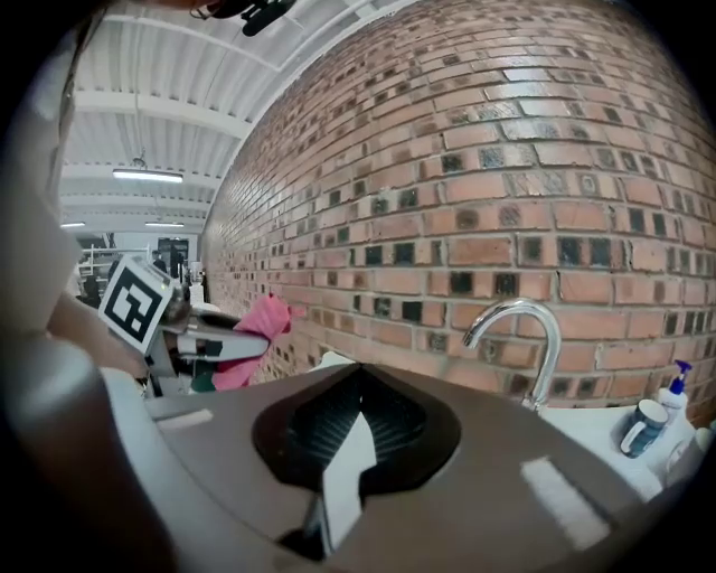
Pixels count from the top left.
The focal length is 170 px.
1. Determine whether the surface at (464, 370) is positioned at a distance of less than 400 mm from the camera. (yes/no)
yes
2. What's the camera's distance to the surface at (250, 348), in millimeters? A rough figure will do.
172
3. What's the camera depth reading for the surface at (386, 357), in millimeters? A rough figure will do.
392
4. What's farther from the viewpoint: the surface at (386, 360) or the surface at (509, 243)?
surface at (386, 360)
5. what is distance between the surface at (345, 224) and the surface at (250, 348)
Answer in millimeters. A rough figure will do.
379
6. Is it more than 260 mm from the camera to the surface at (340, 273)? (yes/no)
yes
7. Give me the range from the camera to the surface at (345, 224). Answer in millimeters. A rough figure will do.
451
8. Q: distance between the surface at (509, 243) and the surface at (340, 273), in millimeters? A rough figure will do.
393
